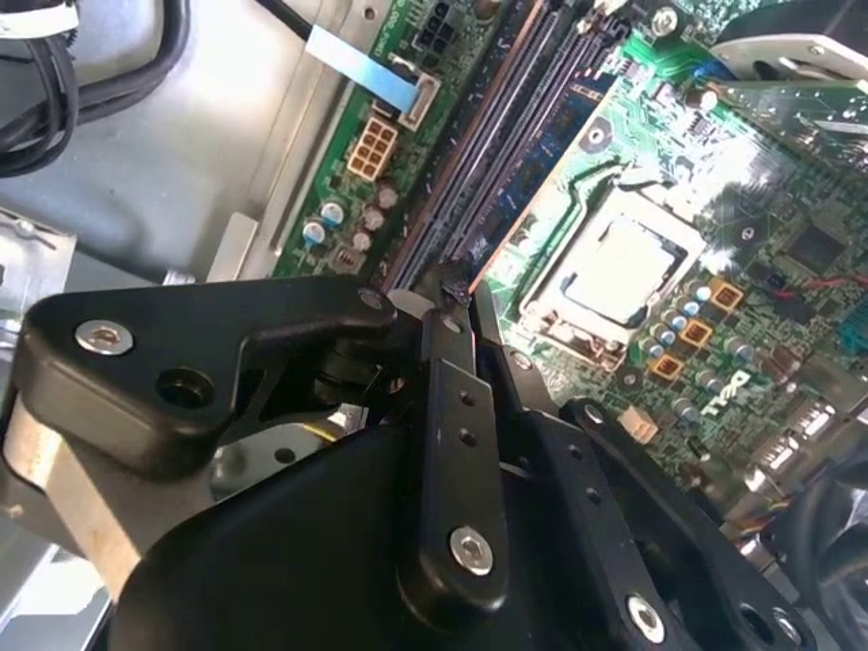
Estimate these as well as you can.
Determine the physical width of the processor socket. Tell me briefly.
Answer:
Around 0.066 m across.
